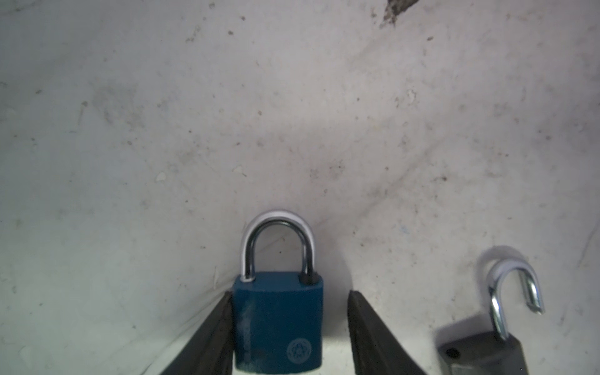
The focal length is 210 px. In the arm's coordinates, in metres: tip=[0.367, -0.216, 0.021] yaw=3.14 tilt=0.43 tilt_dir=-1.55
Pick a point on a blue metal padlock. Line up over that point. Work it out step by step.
Blue metal padlock: at (278, 300)
Spot straight below the gripper: (293, 306)
Offset right in the image ≈ -0.005 m
Offset up in the image ≈ 0.009 m
Image right, in the arm's axes = (cos(yaw), sin(yaw)) = (cos(3.14), sin(3.14)) = (-1.000, 0.002)
Image up, in the arm's axes = (-sin(yaw), cos(yaw)) = (-0.002, -1.000)
Move = offset right × image right + offset up × image up = -0.005 × (-1.000, 0.002) + 0.009 × (-0.002, -1.000) = (0.005, -0.009) m
New position = tip + move = (0.367, -0.216) + (0.005, -0.009) = (0.372, -0.225) m
Length of the move = √(0.005² + (-0.009)²) = 0.010 m
Lined up already (within 0.02 m)? 0.010 < 0.02, so yes
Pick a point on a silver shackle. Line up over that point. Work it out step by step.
Silver shackle: at (276, 216)
Spot straight below the gripper: (293, 306)
Offset right in the image ≈ -0.007 m
Offset up in the image ≈ 0.038 m
Image right, in the arm's axes = (cos(yaw), sin(yaw)) = (cos(3.14), sin(3.14)) = (-1.000, 0.002)
Image up, in the arm's axes = (-sin(yaw), cos(yaw)) = (-0.002, -1.000)
Move = offset right × image right + offset up × image up = -0.007 × (-1.000, 0.002) + 0.038 × (-0.002, -1.000) = (0.007, -0.038) m
New position = tip + move = (0.367, -0.216) + (0.007, -0.038) = (0.374, -0.254) m
Length of the move = √(0.007² + (-0.038)²) = 0.039 m
Lined up already (within 0.02 m)? 0.039 ≥ 0.02, so no
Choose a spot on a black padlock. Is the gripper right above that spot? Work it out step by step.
Black padlock: at (488, 353)
Spot straight below the gripper: (293, 306)
Offset right in the image ≈ 0.084 m
Offset up in the image ≈ -0.017 m
Image right, in the arm's axes = (cos(yaw), sin(yaw)) = (cos(3.14), sin(3.14)) = (-1.000, 0.002)
Image up, in the arm's axes = (-sin(yaw), cos(yaw)) = (-0.002, -1.000)
Move = offset right × image right + offset up × image up = 0.084 × (-1.000, 0.002) + (-0.017) × (-0.002, -1.000) = (-0.084, 0.017) m
New position = tip + move = (0.367, -0.216) + (-0.084, 0.017) = (0.283, -0.199) m
Length of the move = √((-0.084)² + 0.017²) = 0.086 m
Lined up (within 0.02 m)? 0.086 ≥ 0.02, so no
